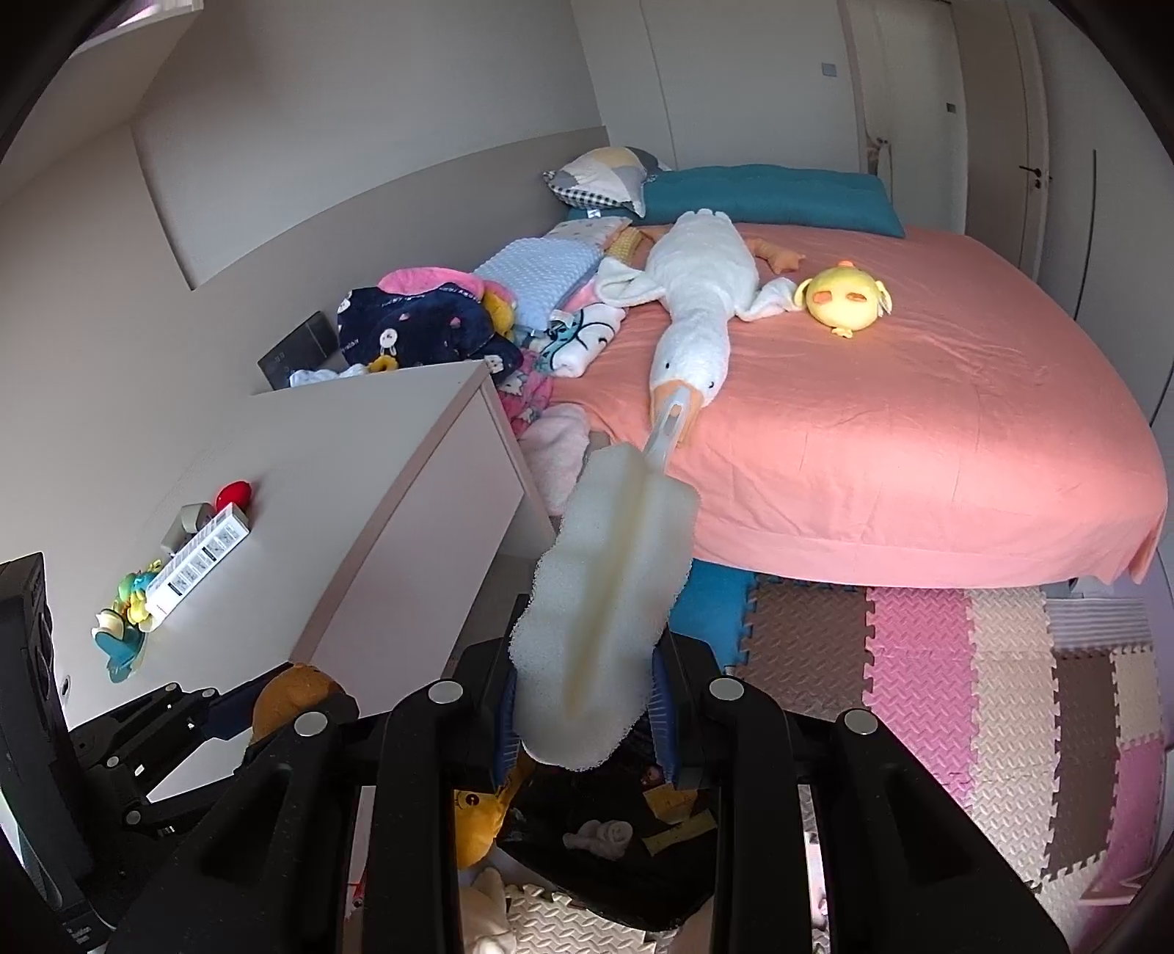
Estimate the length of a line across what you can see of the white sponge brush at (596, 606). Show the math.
True span ≈ 3.3 cm
Edges: (533, 587), (662, 627)
Apparent span = sqrt((662 - 533)^2 + (627 - 587)^2) = 135 px
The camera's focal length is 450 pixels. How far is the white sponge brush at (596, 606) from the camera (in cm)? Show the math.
Distance from the camera = focal length * true span / apparent span = 450 * 3.3 / 135 = 11.0 cm
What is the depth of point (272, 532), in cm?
31.7
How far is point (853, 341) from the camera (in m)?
0.807
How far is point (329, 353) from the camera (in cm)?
73.7
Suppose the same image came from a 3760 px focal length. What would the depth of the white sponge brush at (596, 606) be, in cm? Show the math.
Distance from the camera = focal length * true span / apparent span = 3760 * 3.3 / 135 = 91.9 cm
